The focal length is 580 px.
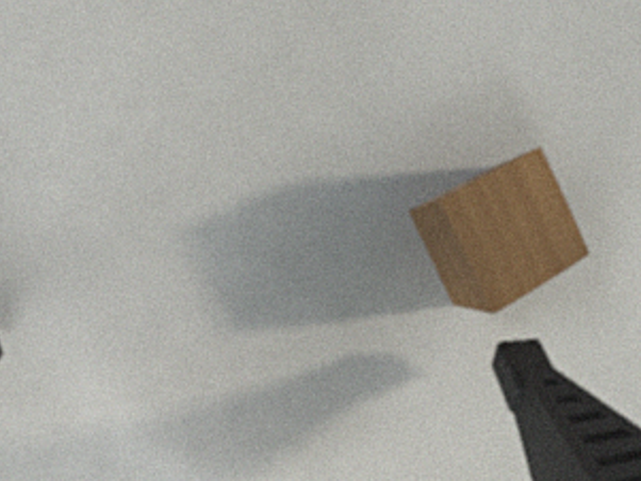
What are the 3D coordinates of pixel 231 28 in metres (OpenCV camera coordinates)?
(-0.021, -0.049, 0.126)

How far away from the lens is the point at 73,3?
0.401 feet

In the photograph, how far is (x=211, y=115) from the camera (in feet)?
0.410

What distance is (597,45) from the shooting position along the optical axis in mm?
136

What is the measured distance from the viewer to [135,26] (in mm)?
124

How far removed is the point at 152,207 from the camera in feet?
0.403

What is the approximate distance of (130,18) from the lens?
4.87 inches

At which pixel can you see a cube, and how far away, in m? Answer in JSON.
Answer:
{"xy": [501, 233], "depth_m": 0.106}

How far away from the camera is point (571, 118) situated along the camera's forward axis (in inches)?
5.27

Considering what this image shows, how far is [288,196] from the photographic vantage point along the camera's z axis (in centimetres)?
12.6
